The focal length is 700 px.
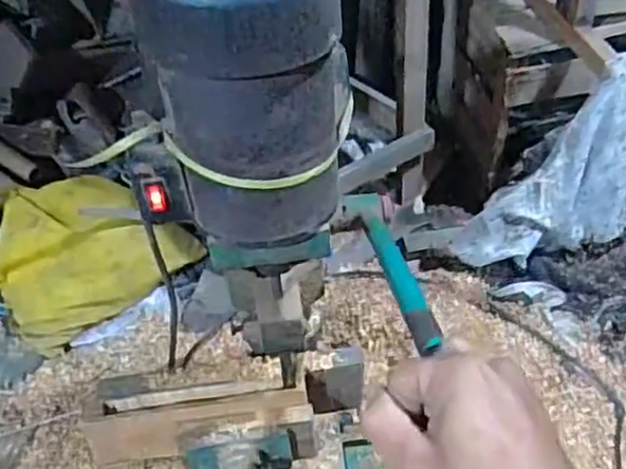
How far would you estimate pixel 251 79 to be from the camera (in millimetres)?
450

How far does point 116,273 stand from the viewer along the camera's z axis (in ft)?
3.798

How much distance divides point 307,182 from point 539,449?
25.8 cm

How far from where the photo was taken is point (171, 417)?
0.753 meters

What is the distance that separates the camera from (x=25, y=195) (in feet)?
4.339

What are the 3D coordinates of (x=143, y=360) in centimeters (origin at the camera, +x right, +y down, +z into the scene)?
(-26.3, 19.7, 111.9)

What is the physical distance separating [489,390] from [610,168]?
32.66 inches

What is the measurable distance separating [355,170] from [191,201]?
71.7 centimetres

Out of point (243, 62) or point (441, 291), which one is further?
point (441, 291)

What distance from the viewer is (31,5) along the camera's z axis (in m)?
1.345

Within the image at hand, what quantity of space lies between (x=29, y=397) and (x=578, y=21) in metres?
1.032

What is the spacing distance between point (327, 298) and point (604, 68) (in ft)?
1.811

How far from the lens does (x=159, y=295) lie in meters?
1.222

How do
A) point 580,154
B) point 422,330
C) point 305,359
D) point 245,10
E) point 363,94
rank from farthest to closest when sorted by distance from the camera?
point 363,94 → point 580,154 → point 305,359 → point 422,330 → point 245,10

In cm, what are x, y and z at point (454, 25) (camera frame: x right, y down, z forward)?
(29.3, -43.3, 143.1)

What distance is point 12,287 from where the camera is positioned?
3.957 feet

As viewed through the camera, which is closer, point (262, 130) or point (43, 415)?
point (262, 130)

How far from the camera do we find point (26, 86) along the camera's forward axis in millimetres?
1390

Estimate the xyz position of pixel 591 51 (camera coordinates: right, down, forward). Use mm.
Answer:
(429, -283, 1043)

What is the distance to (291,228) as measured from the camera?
528 millimetres

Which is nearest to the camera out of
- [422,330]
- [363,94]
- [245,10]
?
[245,10]

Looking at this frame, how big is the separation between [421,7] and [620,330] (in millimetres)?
602

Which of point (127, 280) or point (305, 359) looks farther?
point (127, 280)
